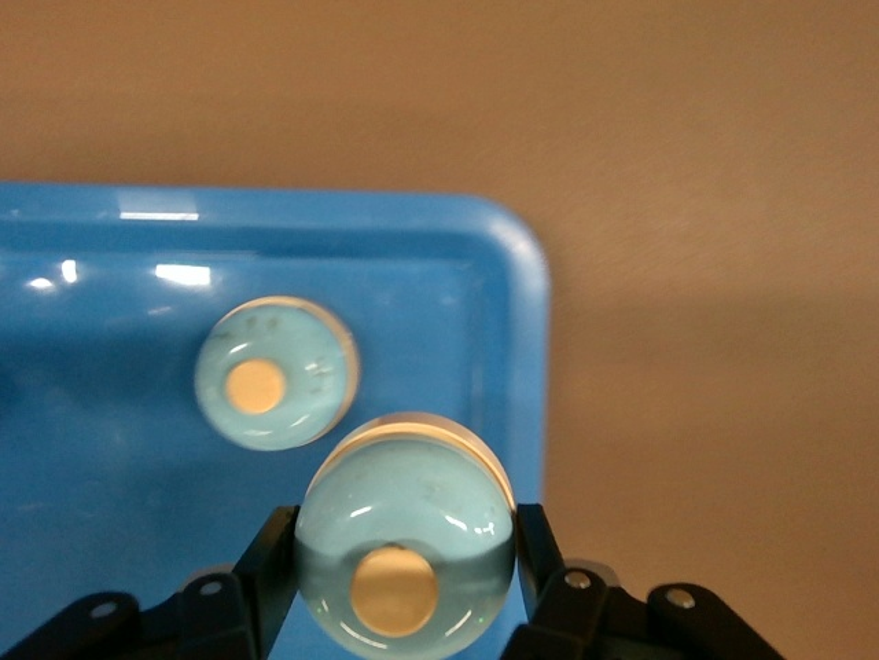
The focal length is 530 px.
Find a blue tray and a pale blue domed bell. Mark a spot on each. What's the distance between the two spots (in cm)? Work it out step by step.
Blue tray: at (127, 495), depth ≈ 23.5 cm
Pale blue domed bell: at (407, 543), depth ≈ 12.2 cm
Difference in the image plane ≈ 13.5 cm
Depth difference = 23.5 - 12.2 = 11.3 cm
Straight-line distance = sqrt(difference in the image plane^2 + depth difference^2) = sqrt(13.5^2 + 11.3^2) = 17.6 cm
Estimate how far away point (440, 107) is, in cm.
23.1
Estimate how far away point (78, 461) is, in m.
0.232
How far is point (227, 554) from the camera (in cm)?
23.9
